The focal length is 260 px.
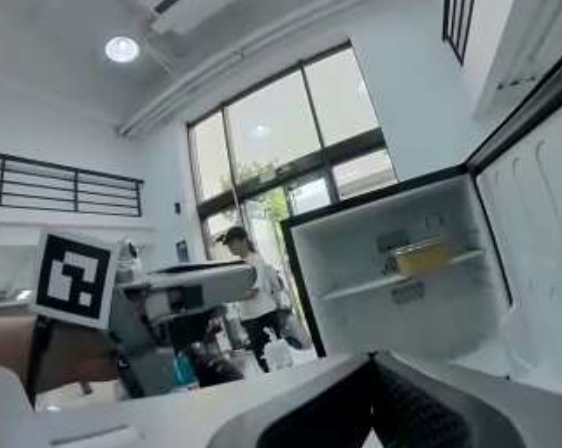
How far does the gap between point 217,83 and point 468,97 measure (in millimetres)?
3752

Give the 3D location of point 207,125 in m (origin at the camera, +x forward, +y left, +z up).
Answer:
(4.726, 1.353, 1.721)

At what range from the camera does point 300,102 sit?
3.80 meters

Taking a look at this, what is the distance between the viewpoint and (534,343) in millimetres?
259

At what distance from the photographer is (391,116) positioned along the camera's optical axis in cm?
288.0

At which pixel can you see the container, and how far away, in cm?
[422, 258], 45.0 cm

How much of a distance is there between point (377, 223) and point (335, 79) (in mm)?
3592

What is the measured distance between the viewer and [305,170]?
369.3 centimetres

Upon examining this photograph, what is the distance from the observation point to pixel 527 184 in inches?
8.92

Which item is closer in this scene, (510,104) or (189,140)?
(510,104)

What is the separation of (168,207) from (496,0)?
499.0 centimetres

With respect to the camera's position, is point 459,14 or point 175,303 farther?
point 459,14

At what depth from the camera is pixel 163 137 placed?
4.83 meters

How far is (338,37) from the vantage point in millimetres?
3419

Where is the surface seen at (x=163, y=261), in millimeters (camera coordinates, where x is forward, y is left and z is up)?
(4687, 2044, -630)

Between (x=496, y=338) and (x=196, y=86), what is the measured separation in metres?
4.92

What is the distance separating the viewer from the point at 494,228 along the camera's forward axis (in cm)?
32.2

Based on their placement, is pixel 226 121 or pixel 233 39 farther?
pixel 226 121
